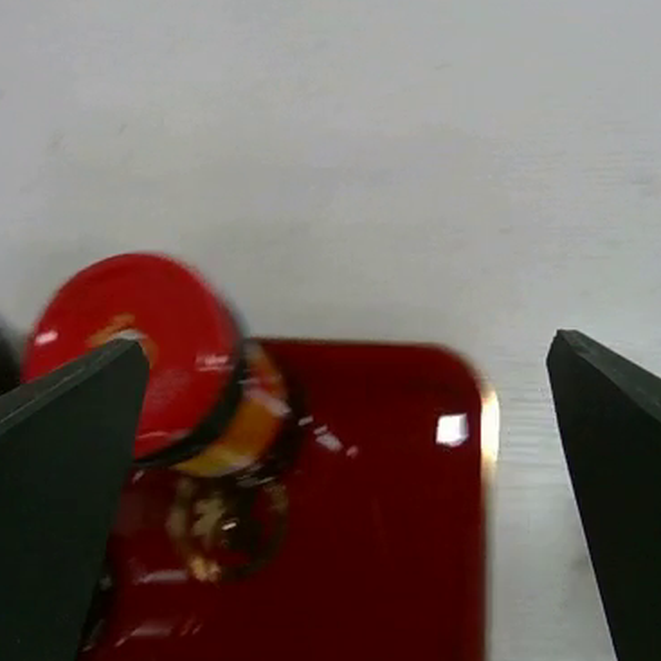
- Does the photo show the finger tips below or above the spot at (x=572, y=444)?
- Above.
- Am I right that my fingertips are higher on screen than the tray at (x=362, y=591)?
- Yes.
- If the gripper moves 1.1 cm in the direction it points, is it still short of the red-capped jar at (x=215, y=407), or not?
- Yes.
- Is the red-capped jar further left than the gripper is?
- Yes.
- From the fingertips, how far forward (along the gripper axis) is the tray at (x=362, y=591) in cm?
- 0.6 cm.
